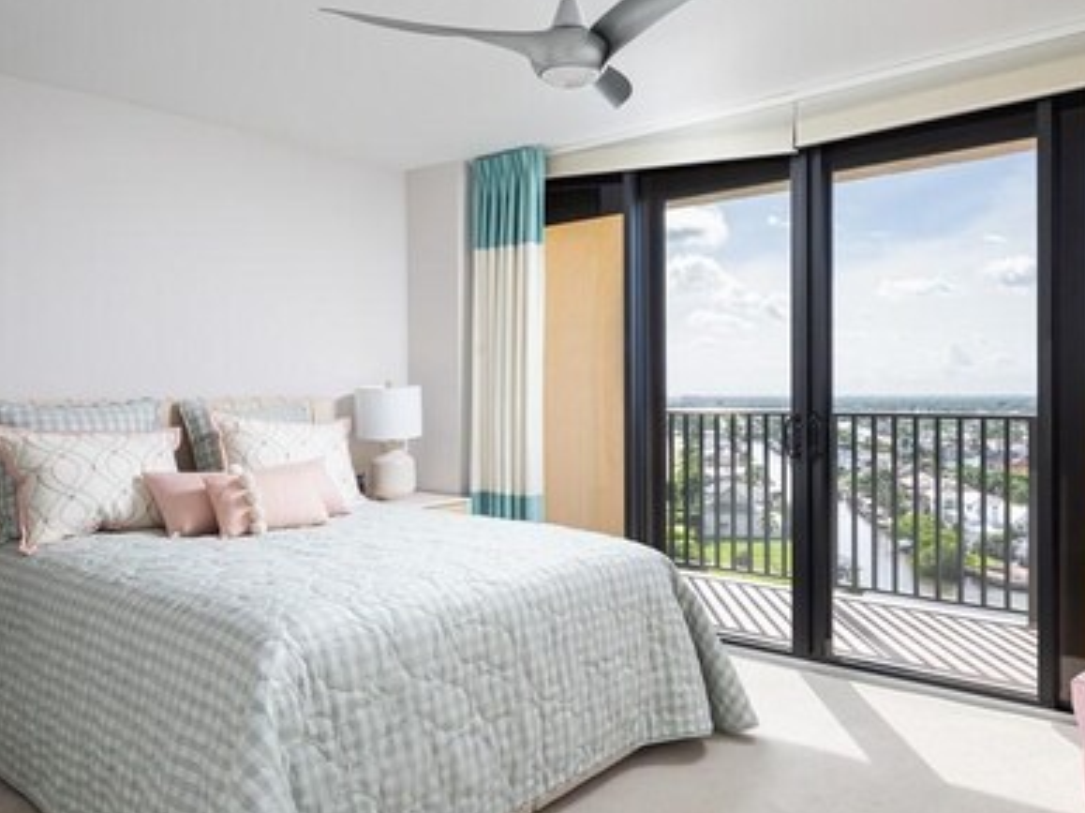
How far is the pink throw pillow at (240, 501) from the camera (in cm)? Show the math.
Edge pixels: (226, 472), (245, 536)
Real size ≈ 23.5 cm
Size in pixels = √((245 − 226)² + (536 − 472)²) = 67 px
Focal length ≈ 860 px
Depth = focal length × real size / size in pixels = 860 × 23.5 / 67 = 301.6 cm
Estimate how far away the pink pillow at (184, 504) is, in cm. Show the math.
Edge pixels: (142, 476), (218, 533)
Real size ≈ 33.3 cm
Size in pixels = √((218 − 142)² + (533 − 476)²) = 95 px
Depth = focal length × real size / size in pixels = 860 × 33.3 / 95 = 301.5 cm
